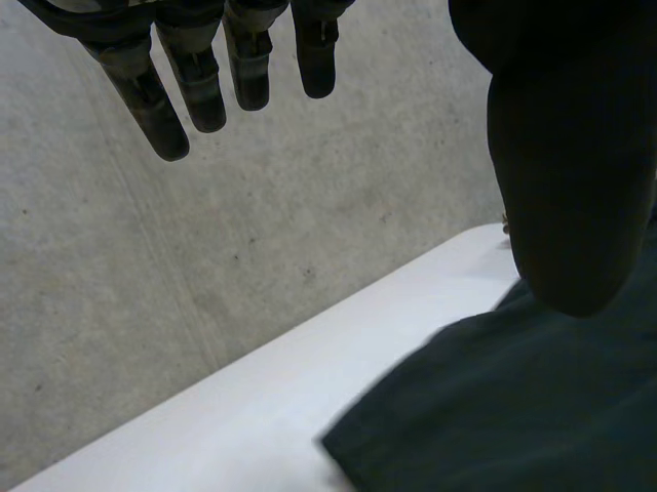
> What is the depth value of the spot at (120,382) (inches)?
22.2 inches
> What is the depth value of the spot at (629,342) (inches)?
12.8 inches
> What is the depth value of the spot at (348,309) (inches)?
27.1 inches
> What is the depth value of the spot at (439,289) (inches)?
24.0 inches
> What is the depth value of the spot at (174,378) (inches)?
23.7 inches
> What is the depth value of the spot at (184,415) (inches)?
20.2 inches
